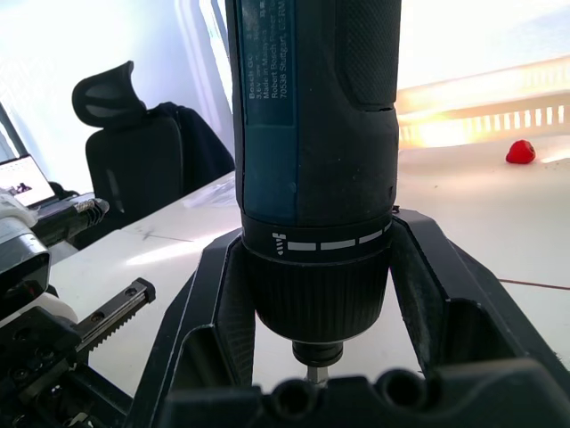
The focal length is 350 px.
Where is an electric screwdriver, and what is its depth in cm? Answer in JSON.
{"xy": [315, 61], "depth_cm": 6.5}
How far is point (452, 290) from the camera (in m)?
0.063
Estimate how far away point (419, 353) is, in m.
0.075
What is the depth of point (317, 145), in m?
0.070
